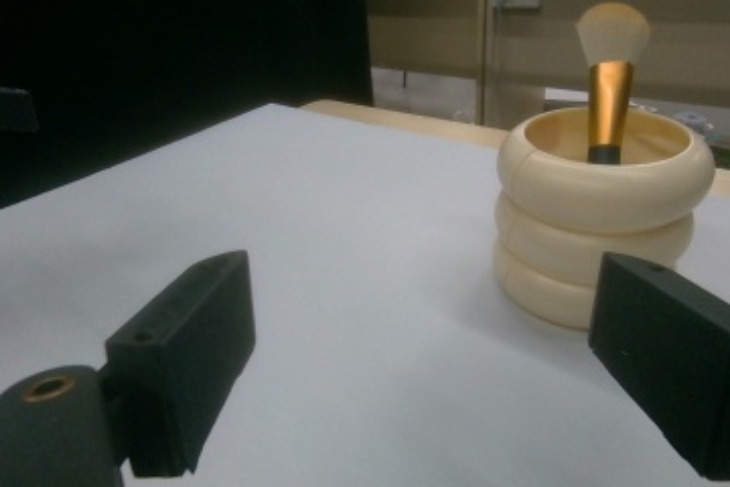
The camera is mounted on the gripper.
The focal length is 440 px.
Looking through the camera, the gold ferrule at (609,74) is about 0.24m away.
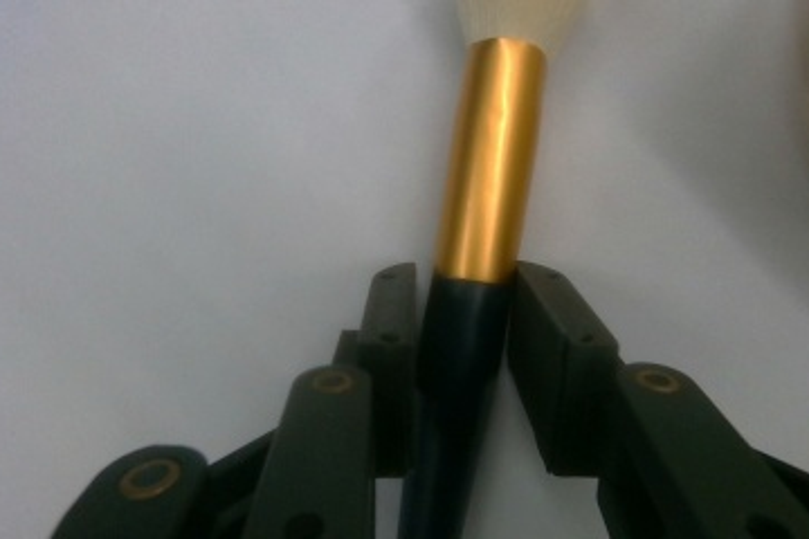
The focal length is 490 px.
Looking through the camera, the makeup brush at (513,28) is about 0.08m away.
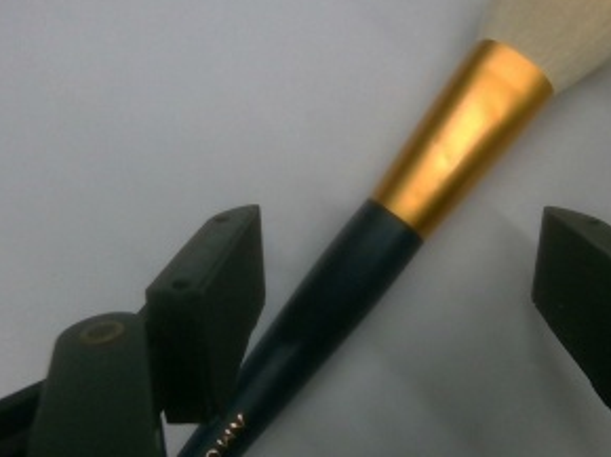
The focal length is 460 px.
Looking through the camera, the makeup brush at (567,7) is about 0.09m away.
